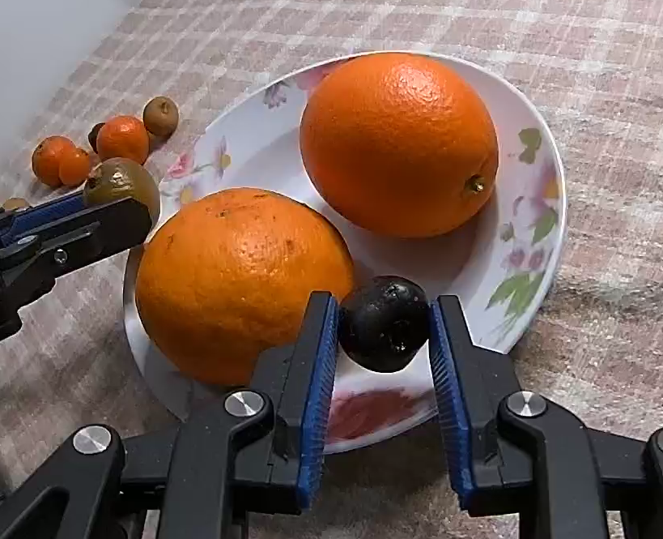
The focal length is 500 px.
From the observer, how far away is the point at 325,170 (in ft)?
0.545

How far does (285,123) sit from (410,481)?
6.68 inches

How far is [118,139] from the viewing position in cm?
29.4

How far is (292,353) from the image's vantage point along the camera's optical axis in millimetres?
99

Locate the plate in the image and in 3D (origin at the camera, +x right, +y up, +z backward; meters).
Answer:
(539,190), at (0.069, 0.025, -0.153)

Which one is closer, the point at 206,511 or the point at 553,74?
the point at 206,511

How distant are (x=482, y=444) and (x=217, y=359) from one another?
89 mm

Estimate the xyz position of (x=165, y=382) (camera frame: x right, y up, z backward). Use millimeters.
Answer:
(-59, -42, -170)

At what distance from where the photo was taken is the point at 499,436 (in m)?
0.078

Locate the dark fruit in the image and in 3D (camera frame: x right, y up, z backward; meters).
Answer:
(384, 324), at (0.013, -0.013, -0.120)

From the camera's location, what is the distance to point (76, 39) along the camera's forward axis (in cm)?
46.4

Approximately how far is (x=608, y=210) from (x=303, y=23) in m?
0.253

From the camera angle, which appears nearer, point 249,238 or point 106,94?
point 249,238

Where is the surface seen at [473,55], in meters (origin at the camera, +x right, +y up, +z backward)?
(0.075, 0.113, -0.240)

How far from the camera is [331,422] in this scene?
5.67 inches

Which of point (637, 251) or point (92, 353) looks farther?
point (92, 353)

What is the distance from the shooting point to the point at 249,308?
13.7 cm

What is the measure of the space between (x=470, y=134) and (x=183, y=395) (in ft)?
0.424

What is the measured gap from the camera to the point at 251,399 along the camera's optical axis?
8.4cm
